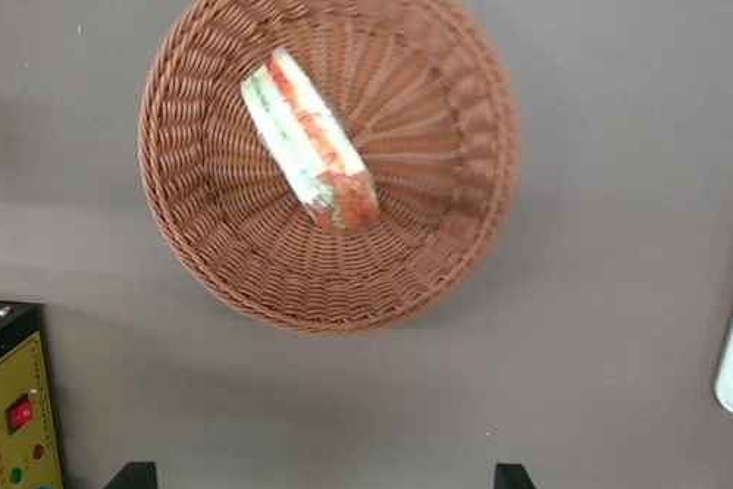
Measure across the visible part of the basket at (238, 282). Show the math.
Physical span ≈ 29.0 cm
Opposite edges: (138, 142), (517, 142)
Span in the image = 517 - 138 = 379 px
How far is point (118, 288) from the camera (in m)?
0.54
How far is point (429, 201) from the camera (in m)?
0.49
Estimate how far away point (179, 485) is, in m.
0.62
